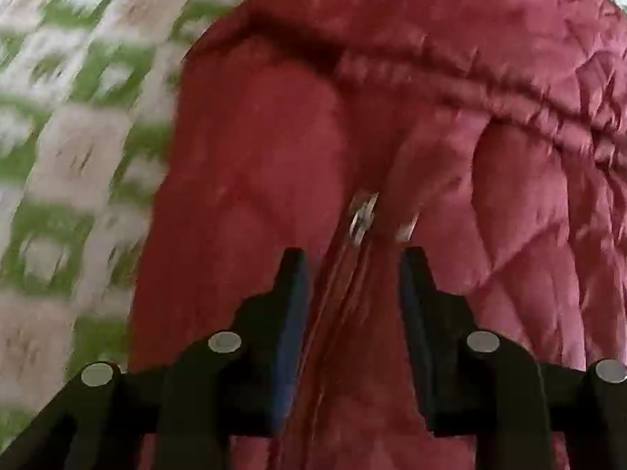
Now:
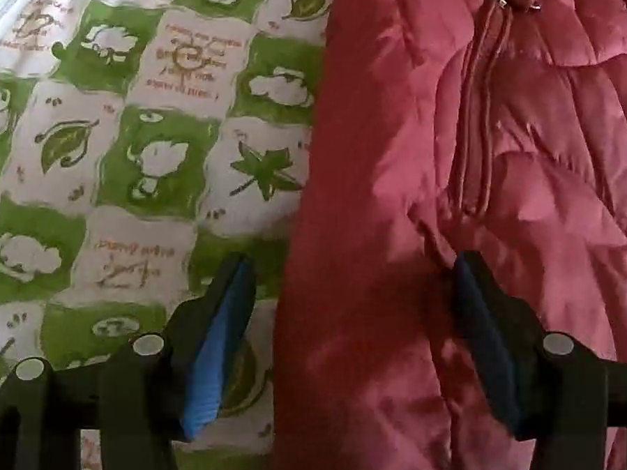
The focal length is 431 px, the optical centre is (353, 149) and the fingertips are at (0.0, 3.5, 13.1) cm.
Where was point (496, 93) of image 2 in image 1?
[333, 379]
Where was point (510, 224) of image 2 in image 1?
out of view
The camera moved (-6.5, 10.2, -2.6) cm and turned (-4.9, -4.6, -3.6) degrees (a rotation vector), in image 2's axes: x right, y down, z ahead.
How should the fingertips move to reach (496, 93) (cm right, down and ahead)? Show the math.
Same point in image 1: (333, 379)
Lens distortion: too large to triangulate
Estimated depth ≈ 18.3 cm
Right of the camera ≈ 6.3 cm
Down from the camera ≈ -2.5 cm
Offset = (right, down, depth) - fingertips = (6.3, -2.5, 18.3) - (0.0, 3.5, 13.1) = (6.3, -6.0, 5.2) cm
Would the fingertips close on that exact spot? no
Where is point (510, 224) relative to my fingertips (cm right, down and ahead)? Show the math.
Same point in image 1: out of view, so can't triangulate
Estimated depth ≈ 14.2 cm
Right of the camera ≈ 5.5 cm
Down from the camera ≈ 2.6 cm
Offset = (right, down, depth) - fingertips = (5.5, 2.6, 14.2) - (0.0, 3.5, 13.1) = (5.5, -0.9, 1.1) cm
Would the fingertips close on that exact spot? no
